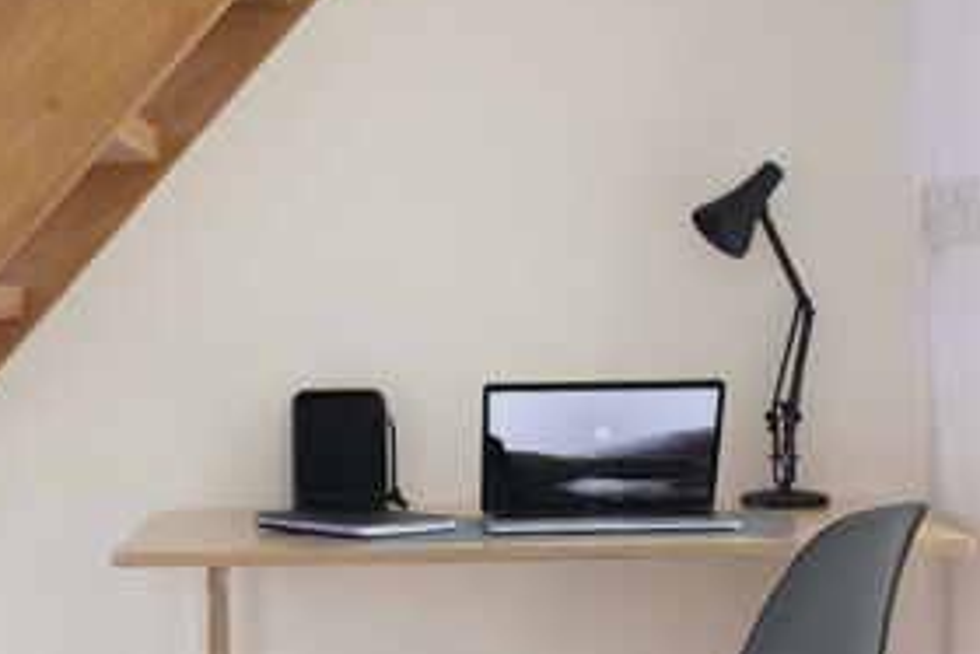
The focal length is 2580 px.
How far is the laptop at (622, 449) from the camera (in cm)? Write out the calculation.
Opposite edges: (480, 458), (720, 455)
Real span ≈ 33.3 cm
Span in pixels = √((720 - 480)² + (458 - 455)²) = 240 px
Depth = focal length · real span / span in pixels = 2580 · 33.3 / 240 = 358.0 cm
